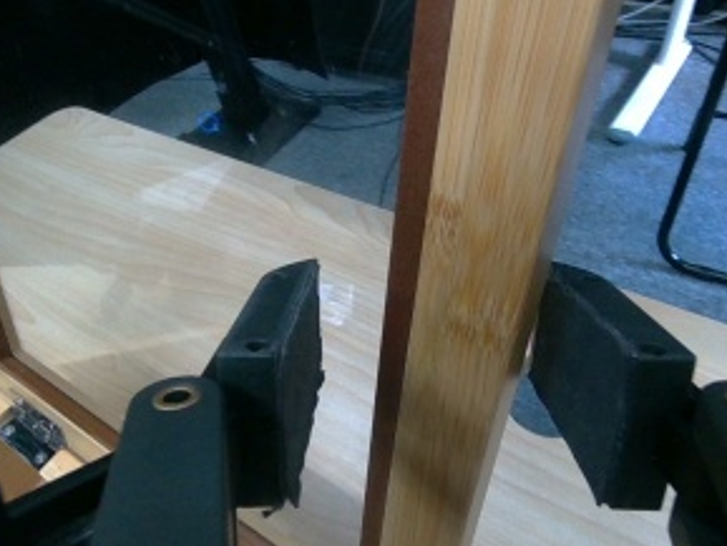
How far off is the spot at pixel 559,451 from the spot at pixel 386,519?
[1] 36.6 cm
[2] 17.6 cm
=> 2
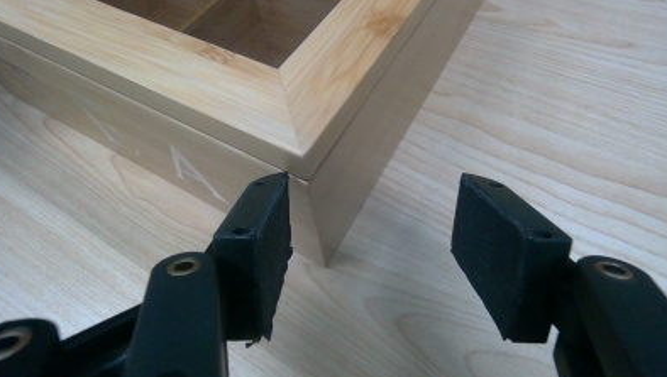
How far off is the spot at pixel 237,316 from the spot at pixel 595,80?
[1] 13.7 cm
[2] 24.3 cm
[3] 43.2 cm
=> 2
